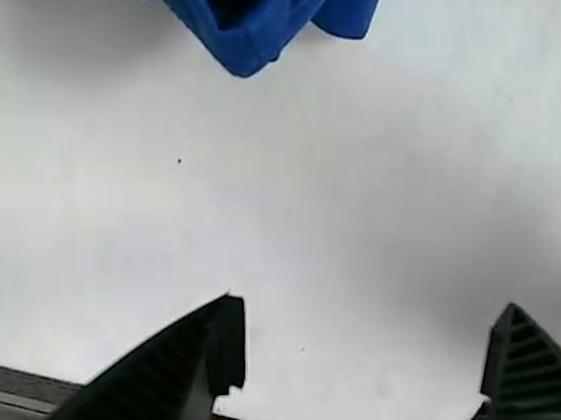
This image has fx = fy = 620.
Depth reading at the surface at (235, 54) (cm)? Round it.
approximately 11 cm

Depth reading at the surface at (279, 6) (cm)? Round it.
approximately 11 cm

Depth reading at the surface at (185, 112) (cm)? Round it.
approximately 18 cm

Depth reading at the surface at (240, 196) (cm)? Round it.
approximately 19 cm

Depth reading at the surface at (104, 6) (cm)? Round it.
approximately 17 cm

